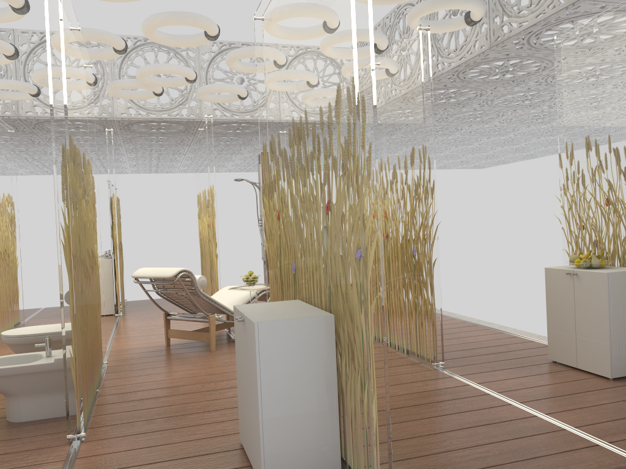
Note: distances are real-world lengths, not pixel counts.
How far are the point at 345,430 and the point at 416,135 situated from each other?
2.55m

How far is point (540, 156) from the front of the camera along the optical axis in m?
15.0

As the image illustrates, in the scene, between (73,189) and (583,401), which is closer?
(73,189)

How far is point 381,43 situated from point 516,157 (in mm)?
10709

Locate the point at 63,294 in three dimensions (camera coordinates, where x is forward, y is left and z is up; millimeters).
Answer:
(2974, 1366, -327)

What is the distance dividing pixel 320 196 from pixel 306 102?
19.7 inches

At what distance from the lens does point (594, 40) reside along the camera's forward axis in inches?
160

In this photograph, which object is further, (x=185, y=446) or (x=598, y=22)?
(x=598, y=22)

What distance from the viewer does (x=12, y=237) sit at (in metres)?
6.89

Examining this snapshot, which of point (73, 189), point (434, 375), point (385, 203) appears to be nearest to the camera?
point (73, 189)

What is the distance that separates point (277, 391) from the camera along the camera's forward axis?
7.62ft

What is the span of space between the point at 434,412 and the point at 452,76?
431 cm

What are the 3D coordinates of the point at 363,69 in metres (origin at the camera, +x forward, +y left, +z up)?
(2.16, -0.20, 0.66)

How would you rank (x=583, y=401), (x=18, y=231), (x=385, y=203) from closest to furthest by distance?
(x=583, y=401) → (x=385, y=203) → (x=18, y=231)

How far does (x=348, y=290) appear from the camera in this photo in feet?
7.33

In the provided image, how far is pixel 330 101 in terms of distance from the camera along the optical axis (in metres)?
2.33

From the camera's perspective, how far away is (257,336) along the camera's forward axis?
7.54ft

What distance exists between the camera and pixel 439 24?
210 inches

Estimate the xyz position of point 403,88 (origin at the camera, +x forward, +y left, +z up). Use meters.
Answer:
(4.36, -0.73, 1.18)

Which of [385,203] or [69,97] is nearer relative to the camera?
[69,97]

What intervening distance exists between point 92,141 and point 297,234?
2.27m

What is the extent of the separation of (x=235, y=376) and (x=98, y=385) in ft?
3.21

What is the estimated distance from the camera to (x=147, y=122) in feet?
26.5
